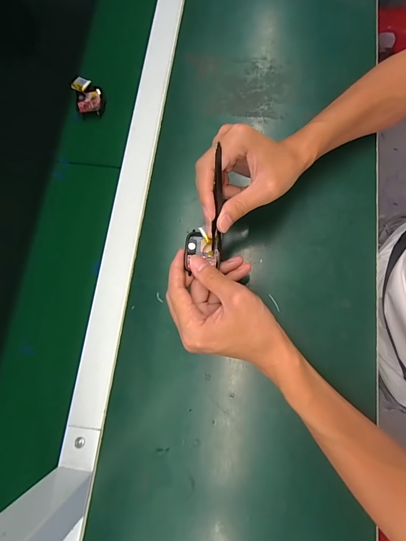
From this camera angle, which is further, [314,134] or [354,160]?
[354,160]

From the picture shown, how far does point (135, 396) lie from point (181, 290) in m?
0.153

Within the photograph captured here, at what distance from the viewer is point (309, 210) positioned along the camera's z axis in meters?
0.369

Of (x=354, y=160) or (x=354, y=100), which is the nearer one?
(x=354, y=100)

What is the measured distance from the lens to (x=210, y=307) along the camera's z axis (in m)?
0.320

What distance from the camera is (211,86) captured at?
1.346 feet

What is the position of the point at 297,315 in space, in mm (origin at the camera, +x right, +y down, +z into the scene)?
(116, 51, 350)

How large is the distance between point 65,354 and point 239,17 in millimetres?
568

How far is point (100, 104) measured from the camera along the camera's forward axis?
42.5cm

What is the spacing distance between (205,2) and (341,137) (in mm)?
317

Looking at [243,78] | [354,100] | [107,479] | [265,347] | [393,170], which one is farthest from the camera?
[393,170]

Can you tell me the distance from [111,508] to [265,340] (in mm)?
246

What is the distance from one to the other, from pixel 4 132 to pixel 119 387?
0.834m

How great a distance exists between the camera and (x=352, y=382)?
13.04 inches

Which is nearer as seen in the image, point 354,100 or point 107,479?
point 354,100

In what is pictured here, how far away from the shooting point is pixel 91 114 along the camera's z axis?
0.433 meters

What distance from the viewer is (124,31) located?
0.516 m

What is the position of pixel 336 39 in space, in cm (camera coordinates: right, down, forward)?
(20.2, -34.6, 39.8)

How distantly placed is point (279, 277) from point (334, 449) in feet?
0.581

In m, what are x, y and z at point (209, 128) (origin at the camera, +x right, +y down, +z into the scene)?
(0.013, -0.201, 0.406)

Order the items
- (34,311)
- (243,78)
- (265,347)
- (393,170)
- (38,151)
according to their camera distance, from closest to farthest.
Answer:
(265,347)
(243,78)
(34,311)
(38,151)
(393,170)

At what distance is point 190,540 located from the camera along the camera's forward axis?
34.1cm

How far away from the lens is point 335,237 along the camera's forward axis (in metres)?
0.355
